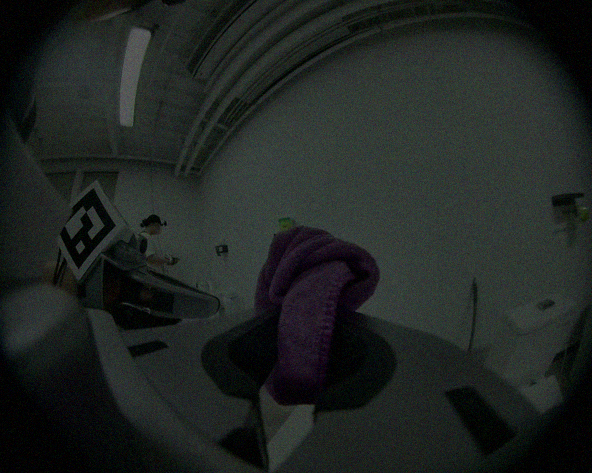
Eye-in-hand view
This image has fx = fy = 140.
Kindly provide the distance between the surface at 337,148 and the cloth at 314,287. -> The real-world distance between the surface at 337,148 and the cloth at 314,287 is approximately 90.6 centimetres.
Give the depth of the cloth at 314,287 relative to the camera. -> The cloth at 314,287 has a depth from the camera of 8.5 centimetres.
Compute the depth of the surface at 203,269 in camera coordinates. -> The z-distance from the camera to the surface at 203,269 is 224.5 centimetres.
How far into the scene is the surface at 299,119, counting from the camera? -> From the viewpoint of this photo, the surface at 299,119 is 90.6 centimetres away.
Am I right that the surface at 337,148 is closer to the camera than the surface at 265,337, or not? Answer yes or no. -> No
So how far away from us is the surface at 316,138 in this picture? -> Looking through the camera, the surface at 316,138 is about 83.5 centimetres away.
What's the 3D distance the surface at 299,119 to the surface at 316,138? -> The surface at 299,119 and the surface at 316,138 are 27.5 centimetres apart.
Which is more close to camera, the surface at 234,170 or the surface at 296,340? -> Of the surface at 296,340 and the surface at 234,170, the one nearer the lens is the surface at 296,340.
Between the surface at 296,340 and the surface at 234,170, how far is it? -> Between the surface at 234,170 and the surface at 296,340, the distance is 180.4 centimetres.
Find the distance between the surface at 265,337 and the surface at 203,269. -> The straight-line distance between the surface at 265,337 and the surface at 203,269 is 283.7 centimetres.
